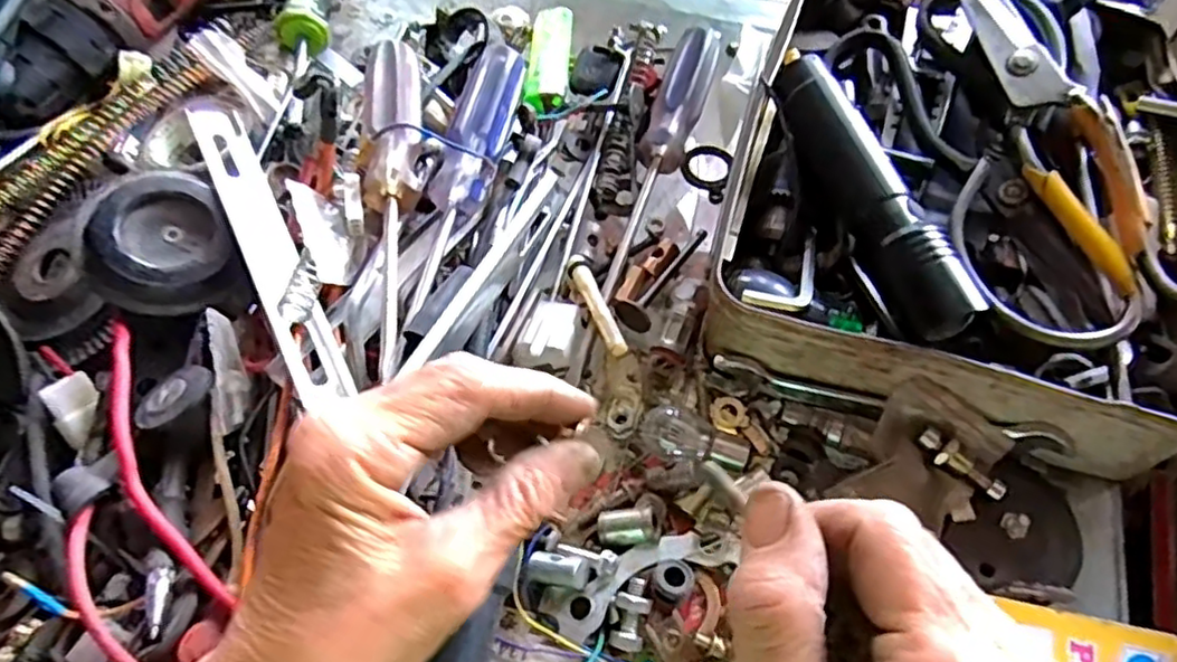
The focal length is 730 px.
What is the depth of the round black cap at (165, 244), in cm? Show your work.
Edges: (81, 248), (237, 248)
Actual size across the line of sight ≈ 6.5 cm
Size in the image = 237 - 81 = 156 px
Distance from the camera = focal length · actual size / size in the image = 730 · 6.5 / 156 = 30.4 cm
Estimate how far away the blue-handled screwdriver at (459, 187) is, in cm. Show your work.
Edges: (512, 47), (406, 323)
Actual size across the line of sight ≈ 13.7 cm
Size in the image = √((512 - 406)² + (323 - 47)²) = 296 px
Distance from the camera = focal length · actual size / size in the image = 730 · 13.7 / 296 = 33.8 cm
